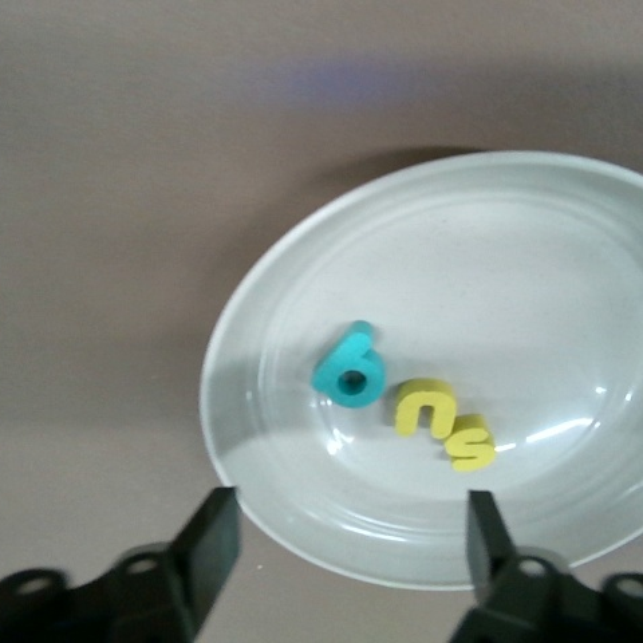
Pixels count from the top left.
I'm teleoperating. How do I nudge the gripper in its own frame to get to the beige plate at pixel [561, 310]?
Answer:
right 74 millimetres, up 61 millimetres and forward 32 millimetres
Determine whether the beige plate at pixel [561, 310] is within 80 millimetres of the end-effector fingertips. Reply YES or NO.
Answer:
NO
